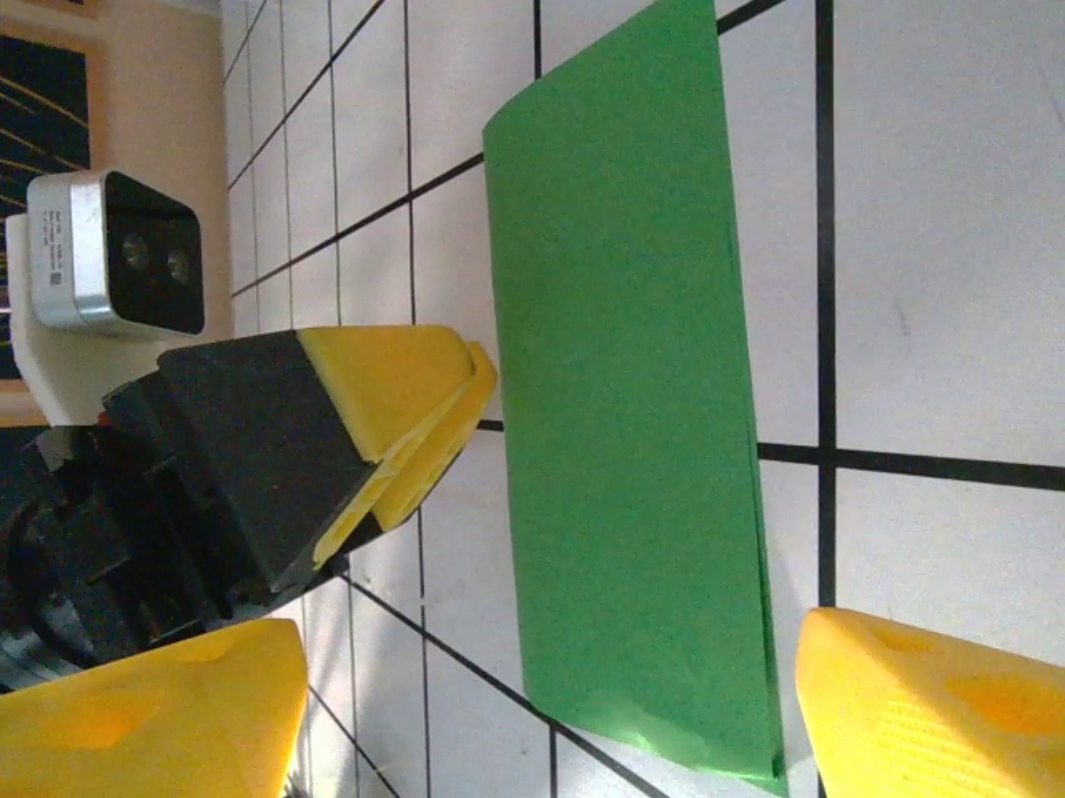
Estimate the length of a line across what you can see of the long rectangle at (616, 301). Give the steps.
Actual size ≈ 20.4 cm
Opposite edges: (594, 43), (657, 755)
Apparent size = √((657 - 594)² + (755 - 43)²) = 715 px
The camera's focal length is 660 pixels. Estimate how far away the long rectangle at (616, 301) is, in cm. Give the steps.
Distance from the camera = focal length · actual size / apparent size = 660 · 20.4 / 715 = 18.8 cm
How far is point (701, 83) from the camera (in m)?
0.159
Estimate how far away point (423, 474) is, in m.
0.201
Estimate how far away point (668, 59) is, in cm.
16.7
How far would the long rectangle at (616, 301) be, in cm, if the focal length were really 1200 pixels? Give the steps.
Distance from the camera = focal length · actual size / apparent size = 1200 · 20.4 / 715 = 34.2 cm
